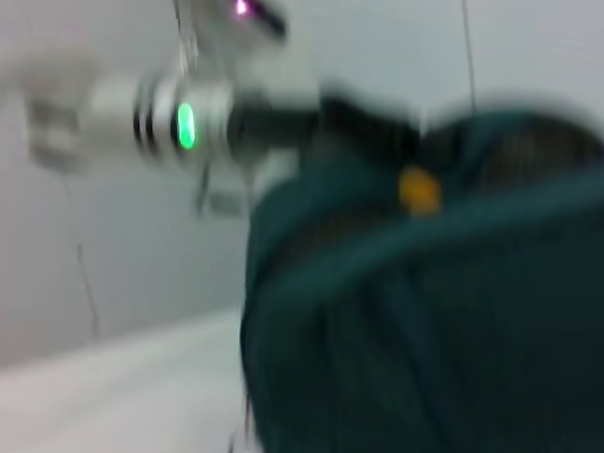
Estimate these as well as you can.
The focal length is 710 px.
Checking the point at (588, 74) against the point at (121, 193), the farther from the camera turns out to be the point at (121, 193).
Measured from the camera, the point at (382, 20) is 3.0 feet away.
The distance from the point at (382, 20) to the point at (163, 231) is 2.6 feet.
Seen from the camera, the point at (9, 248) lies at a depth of 4.7 feet.
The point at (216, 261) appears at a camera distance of 5.2 feet.
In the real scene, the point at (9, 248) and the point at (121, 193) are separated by 0.8 feet, point to point.
